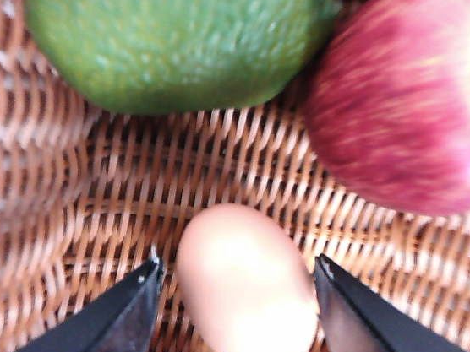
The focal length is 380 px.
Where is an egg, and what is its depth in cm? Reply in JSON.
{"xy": [246, 281], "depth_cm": 11.8}
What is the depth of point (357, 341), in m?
0.088
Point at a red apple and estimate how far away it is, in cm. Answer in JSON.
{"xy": [402, 105], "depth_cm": 8.7}
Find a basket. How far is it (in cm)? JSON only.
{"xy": [73, 187], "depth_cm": 13.7}
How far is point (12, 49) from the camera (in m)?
0.101
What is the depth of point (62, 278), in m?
0.143
